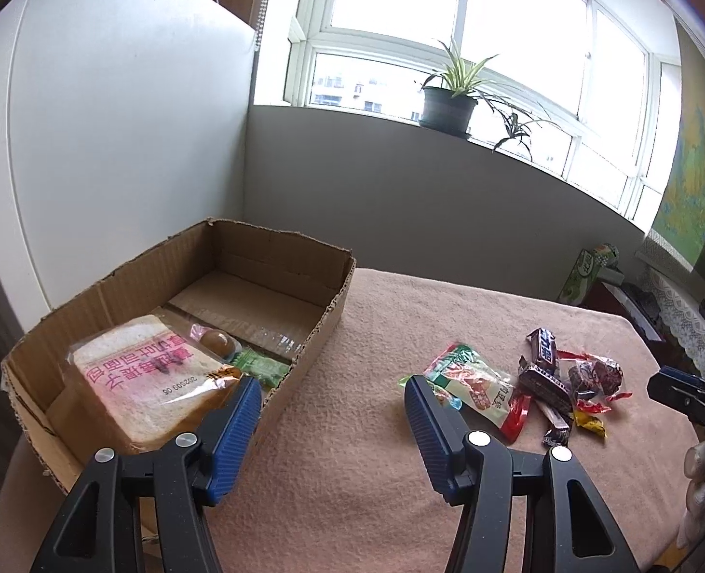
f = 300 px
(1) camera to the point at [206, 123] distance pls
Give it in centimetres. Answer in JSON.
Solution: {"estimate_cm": 41.2}
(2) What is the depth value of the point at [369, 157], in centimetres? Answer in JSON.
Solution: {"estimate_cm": 68.3}
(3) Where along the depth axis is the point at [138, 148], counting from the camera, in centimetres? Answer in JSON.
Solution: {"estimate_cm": 25.2}
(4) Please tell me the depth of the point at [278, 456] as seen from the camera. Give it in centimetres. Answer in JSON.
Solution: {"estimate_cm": 15.6}
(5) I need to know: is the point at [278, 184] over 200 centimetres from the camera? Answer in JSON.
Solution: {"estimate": false}
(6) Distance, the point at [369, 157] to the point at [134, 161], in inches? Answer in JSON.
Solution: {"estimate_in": 21.5}
